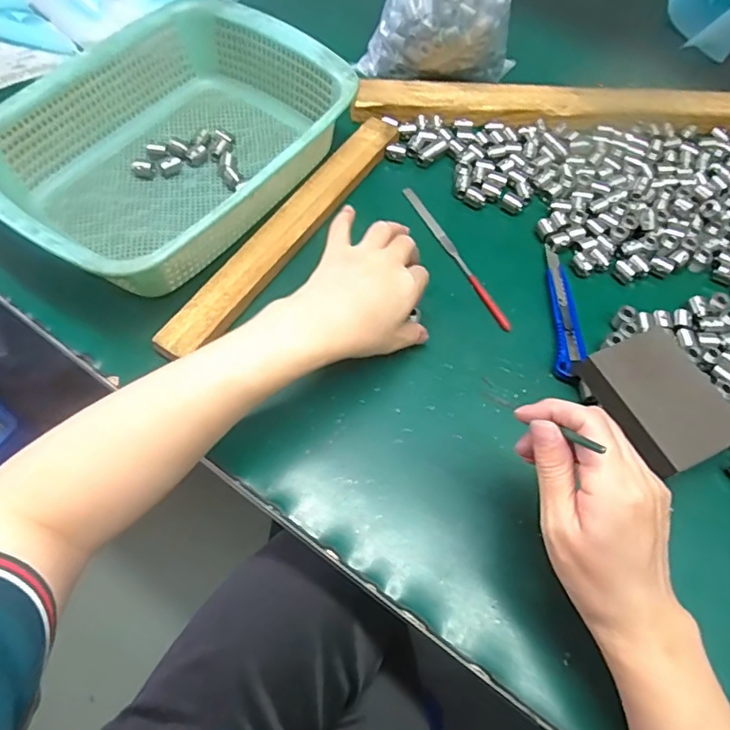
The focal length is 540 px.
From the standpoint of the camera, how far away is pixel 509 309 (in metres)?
0.450

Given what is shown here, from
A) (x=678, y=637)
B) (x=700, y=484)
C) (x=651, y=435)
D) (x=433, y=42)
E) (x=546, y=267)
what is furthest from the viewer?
(x=433, y=42)

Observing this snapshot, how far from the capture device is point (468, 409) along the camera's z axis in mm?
412

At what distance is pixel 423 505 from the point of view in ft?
1.245

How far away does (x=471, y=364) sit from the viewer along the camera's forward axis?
43.1 cm

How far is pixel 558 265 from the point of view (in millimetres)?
470

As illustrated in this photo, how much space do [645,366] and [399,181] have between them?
0.274 meters

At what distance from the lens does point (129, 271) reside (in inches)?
14.55

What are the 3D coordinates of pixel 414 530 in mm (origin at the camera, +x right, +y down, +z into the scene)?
(34, 113, 371)

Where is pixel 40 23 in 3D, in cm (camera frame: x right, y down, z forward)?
(-35.4, -37.2, 59.0)

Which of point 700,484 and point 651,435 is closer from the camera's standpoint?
point 651,435

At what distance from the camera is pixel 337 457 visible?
391mm

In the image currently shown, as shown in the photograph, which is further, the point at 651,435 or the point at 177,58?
the point at 177,58

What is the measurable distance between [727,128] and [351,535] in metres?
0.538

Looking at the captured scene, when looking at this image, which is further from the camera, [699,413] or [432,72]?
[432,72]

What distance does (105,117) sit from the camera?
49.8cm

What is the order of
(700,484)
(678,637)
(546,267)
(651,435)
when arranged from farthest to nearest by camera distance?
(546,267)
(700,484)
(651,435)
(678,637)

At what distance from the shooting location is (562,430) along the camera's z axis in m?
0.284

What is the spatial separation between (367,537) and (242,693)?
155 mm

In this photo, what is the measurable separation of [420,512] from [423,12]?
44.4 cm

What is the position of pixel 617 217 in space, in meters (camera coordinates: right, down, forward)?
(0.227, -0.132, 0.486)

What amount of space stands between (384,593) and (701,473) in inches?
10.35

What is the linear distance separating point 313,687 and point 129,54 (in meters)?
0.552
